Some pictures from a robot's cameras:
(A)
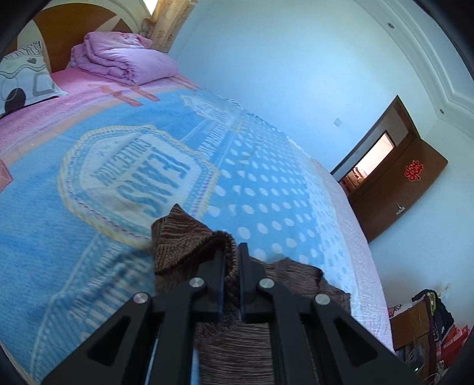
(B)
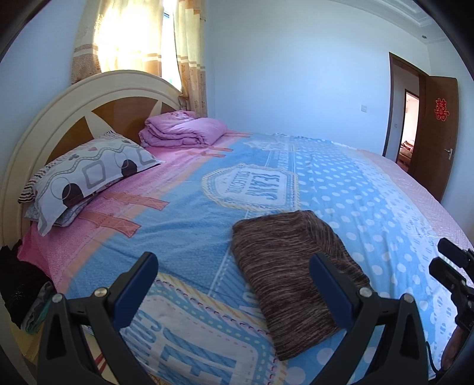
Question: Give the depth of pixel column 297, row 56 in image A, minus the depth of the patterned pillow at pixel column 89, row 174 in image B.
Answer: 1008 millimeters.

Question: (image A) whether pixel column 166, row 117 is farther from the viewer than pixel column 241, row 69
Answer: No.

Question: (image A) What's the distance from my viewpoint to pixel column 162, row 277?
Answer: 141 millimeters.

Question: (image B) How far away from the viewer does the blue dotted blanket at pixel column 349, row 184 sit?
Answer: 619 millimeters.

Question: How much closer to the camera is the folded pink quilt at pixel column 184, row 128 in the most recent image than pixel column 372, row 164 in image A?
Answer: 2366 millimeters.

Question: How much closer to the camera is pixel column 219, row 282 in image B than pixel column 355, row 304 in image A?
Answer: 132 millimeters.

